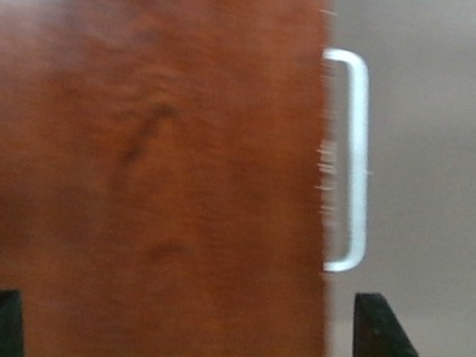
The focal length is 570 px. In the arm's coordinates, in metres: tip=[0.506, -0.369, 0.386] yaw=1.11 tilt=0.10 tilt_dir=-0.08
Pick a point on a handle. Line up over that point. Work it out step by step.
Handle: at (352, 60)
Going straight down, the gripper lands at: (194, 159)
Gap right in the picture ≈ 0.153 m
Gap up in the picture ≈ 0.037 m
Picture right, in the arm's axes = (cos(yaw), sin(yaw)) = (cos(1.11), sin(1.11)) = (0.445, 0.896)
Picture up, in the arm's axes = (-sin(yaw), cos(yaw)) = (-0.896, 0.445)
Move = gap right · picture right + gap up · picture up = 0.153 · (0.445, 0.896) + 0.037 · (-0.896, 0.445) = (0.035, 0.154) m
New position = tip + move = (0.506, -0.369) + (0.035, 0.154) = (0.541, -0.215) m
Distance to move = √(0.035² + 0.154²) = 0.158 m
Lined up before moving (within 0.02 m)? 0.158 ≥ 0.02, so no
